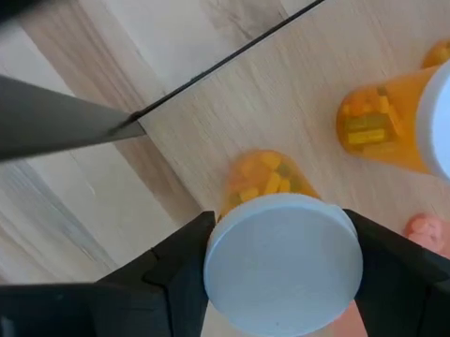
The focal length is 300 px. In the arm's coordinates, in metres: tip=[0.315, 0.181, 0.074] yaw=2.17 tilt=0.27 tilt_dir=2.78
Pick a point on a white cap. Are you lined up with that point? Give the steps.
White cap: pixel (283, 265)
Going straight down, the gripper lands at: (274, 224)
Gap right in the picture: about -0.008 m (measured in the arm's xy plane; from this camera angle, the point appears right of the landing spot)
Gap up in the picture: about 0.002 m
Picture right, in the arm's axes = (cos(yaw), sin(yaw)) = (cos(2.17), sin(2.17)) = (-0.564, 0.826)
Picture up, in the arm's axes = (-sin(yaw), cos(yaw)) = (-0.826, -0.564)
Move = gap right * picture right + gap up * picture up = -0.008 * (-0.564, 0.826) + 0.002 * (-0.826, -0.564) = (0.003, -0.008) m
Target = tip + move = (0.315, 0.181) + (0.003, -0.008) = (0.318, 0.173) m
Length of the move = sqrt(0.003^2 + (-0.008)^2) = 0.009 m
Lined up (within 0.02 m)? 0.009 < 0.02, so yes
